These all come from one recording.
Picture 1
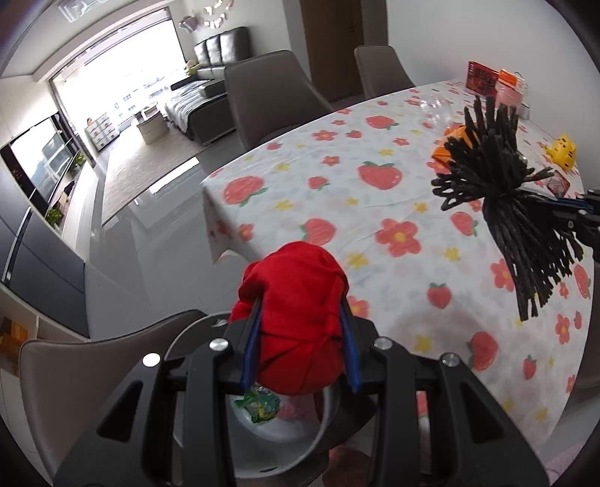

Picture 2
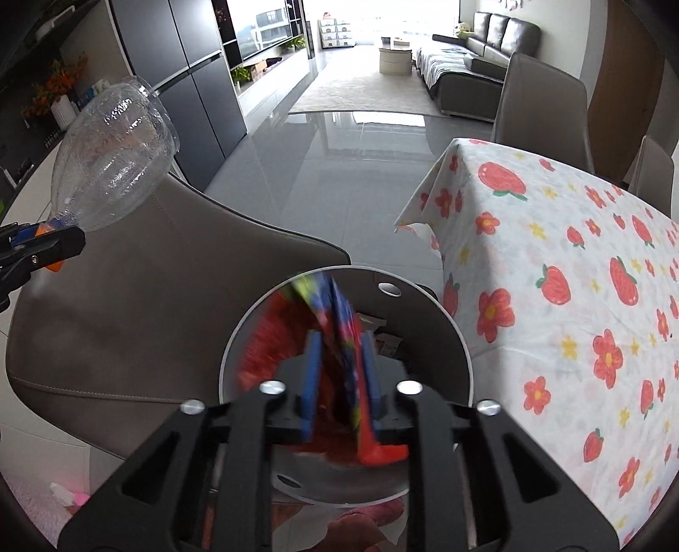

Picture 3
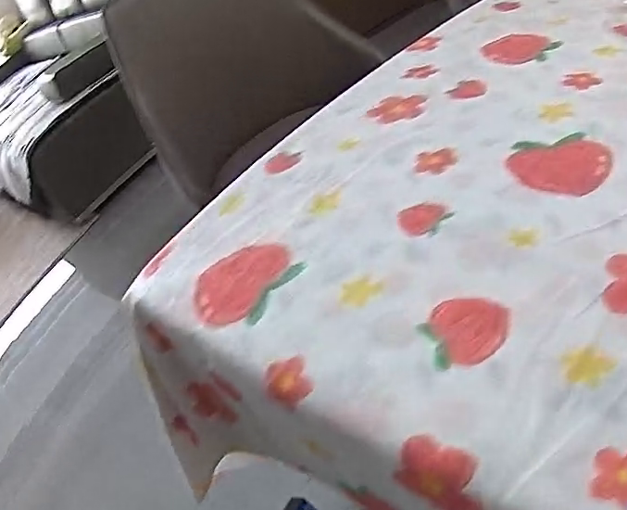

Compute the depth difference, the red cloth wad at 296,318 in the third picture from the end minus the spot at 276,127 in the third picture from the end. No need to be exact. Looks like -94 centimeters.
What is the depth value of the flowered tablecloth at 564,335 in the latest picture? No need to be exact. That's 28 centimeters.
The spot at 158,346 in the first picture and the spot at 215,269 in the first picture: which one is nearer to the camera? The spot at 158,346 in the first picture sits closer.
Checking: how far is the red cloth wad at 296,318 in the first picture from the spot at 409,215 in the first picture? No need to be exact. My estimate is 28 centimeters.
